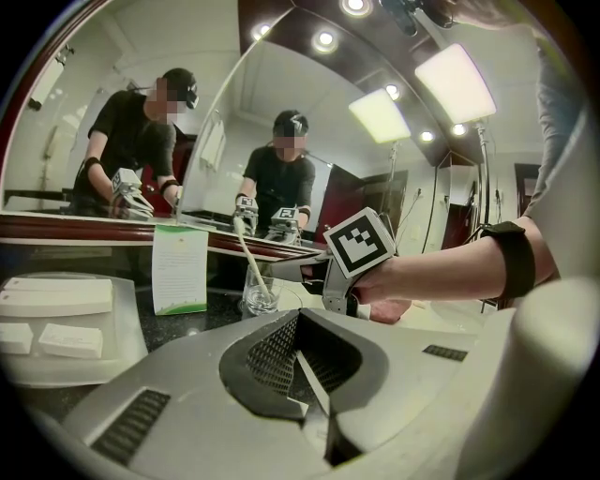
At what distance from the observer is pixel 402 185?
4.826 ft

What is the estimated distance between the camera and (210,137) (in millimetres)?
872

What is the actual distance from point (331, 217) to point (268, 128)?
145.9cm

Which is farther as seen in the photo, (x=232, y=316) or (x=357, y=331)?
(x=232, y=316)

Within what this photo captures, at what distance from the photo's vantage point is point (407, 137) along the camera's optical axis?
2.441ft

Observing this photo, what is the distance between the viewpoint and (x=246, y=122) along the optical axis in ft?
4.61

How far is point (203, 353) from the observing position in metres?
0.04

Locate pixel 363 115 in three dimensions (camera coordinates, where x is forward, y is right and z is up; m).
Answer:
(0.753, 0.466, 0.855)

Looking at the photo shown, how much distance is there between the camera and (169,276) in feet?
0.59

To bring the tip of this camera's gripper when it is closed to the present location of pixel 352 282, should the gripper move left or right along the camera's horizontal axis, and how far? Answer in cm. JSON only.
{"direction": "right", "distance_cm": 6.4}

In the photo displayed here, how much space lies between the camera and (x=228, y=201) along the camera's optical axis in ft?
5.00

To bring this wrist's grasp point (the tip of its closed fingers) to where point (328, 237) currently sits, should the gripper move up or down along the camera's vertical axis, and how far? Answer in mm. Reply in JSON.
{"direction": "up", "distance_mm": 53}

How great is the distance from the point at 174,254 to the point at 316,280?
234 millimetres

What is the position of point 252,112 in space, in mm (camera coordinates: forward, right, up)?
(1339, -535, 1526)

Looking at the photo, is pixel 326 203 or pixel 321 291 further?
pixel 326 203

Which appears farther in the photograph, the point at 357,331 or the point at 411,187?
the point at 411,187

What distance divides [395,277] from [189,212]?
4.499 ft

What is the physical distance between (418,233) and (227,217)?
2.12 m

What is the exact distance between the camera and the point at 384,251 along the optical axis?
0.486ft

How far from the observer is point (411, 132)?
2.315ft

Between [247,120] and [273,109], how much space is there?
37.4cm

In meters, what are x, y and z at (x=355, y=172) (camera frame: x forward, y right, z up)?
(2.066, 0.953, 1.058)

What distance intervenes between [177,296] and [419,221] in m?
1.85

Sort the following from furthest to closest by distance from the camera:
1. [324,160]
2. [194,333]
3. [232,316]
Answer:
[324,160] > [232,316] > [194,333]

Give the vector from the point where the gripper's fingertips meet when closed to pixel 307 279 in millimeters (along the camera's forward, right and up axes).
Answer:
(99, 8, -11)

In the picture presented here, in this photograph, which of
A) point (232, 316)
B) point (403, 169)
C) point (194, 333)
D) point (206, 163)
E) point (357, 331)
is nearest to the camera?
point (357, 331)

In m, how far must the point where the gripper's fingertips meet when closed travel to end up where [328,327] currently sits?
0.04
